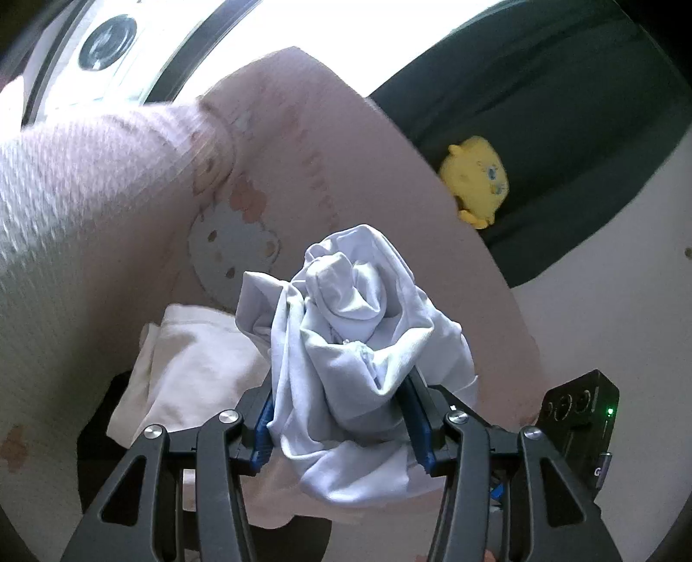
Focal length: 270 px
Of the pink printed bedspread at pixel column 346, row 151 and the yellow plush toy at pixel column 476, row 182, which one is farther from the camera?
A: the pink printed bedspread B: the yellow plush toy
B
Report the depth value at the surface at column 312, row 376.
A: 162 millimeters B: 95 millimeters
B
how far is the yellow plush toy at pixel column 476, row 182 from the pink printed bedspread at pixel column 346, row 151 in real life
A: 77 millimeters B: 266 millimeters C: 143 millimeters
B
